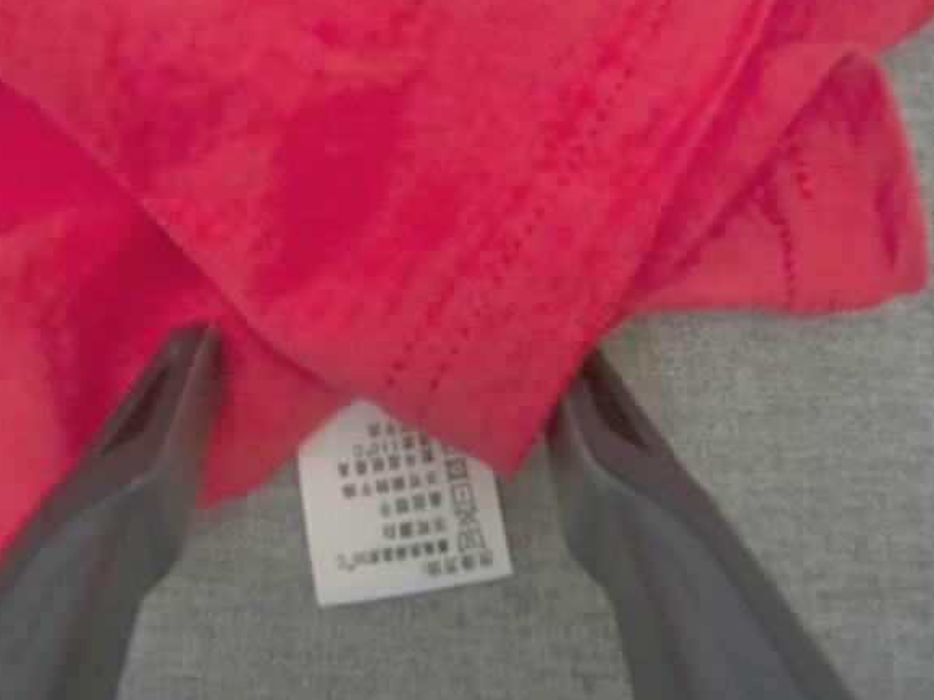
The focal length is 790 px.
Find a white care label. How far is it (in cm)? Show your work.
Location: (398, 495)
Edges: (304, 511), (495, 479)
Span in the image = √((495 − 304)² + (511 − 479)²) = 194 px
Actual span ≈ 2.7 cm
Distance = focal length × actual span / span in the image = 790 × 2.7 / 194 = 11.0 cm
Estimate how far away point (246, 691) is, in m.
0.107
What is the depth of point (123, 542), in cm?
7.8
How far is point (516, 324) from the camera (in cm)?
9.8
